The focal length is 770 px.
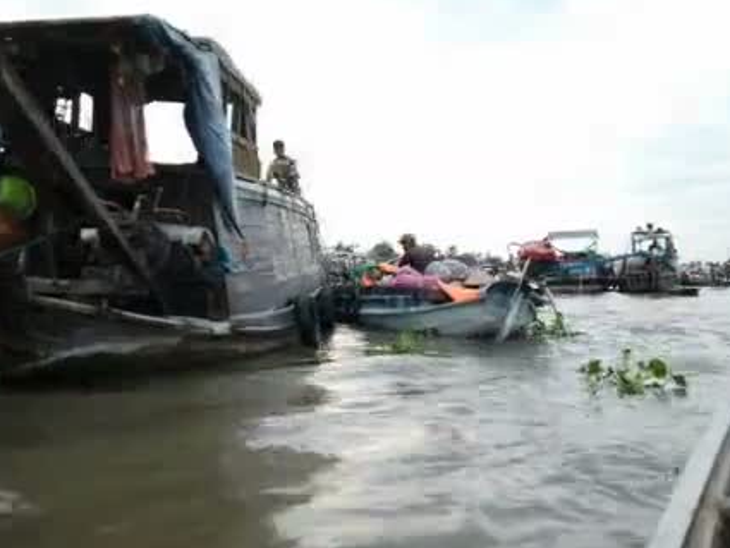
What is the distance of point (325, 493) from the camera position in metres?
4.48

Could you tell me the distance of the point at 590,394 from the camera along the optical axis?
25.5ft

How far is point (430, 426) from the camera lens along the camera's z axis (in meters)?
6.18

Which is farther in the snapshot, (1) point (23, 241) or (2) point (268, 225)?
(2) point (268, 225)

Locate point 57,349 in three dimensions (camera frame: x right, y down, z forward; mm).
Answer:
(-2946, 727, 7541)

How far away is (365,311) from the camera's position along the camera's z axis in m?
14.4

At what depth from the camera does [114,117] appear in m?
7.75

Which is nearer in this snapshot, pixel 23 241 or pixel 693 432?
pixel 693 432

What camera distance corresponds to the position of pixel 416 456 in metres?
5.27

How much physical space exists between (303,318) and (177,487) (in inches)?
263

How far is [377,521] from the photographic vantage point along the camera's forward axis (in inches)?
158

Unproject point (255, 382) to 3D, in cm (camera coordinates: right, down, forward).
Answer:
(-117, 115, 827)

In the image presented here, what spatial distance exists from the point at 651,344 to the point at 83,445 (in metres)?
10.0

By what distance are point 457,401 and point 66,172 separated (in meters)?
4.13

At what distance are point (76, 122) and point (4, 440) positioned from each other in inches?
182

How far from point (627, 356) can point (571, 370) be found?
71 cm

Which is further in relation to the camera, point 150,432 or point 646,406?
point 646,406

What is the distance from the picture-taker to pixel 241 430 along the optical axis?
604cm

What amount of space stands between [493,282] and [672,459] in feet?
23.5

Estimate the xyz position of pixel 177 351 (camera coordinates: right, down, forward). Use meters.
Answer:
(-1.97, 0.82, 8.25)

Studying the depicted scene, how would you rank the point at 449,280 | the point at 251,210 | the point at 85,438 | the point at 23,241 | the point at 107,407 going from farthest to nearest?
the point at 449,280
the point at 251,210
the point at 23,241
the point at 107,407
the point at 85,438

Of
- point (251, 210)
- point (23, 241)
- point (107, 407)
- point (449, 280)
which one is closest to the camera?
point (107, 407)

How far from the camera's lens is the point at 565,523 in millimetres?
4016
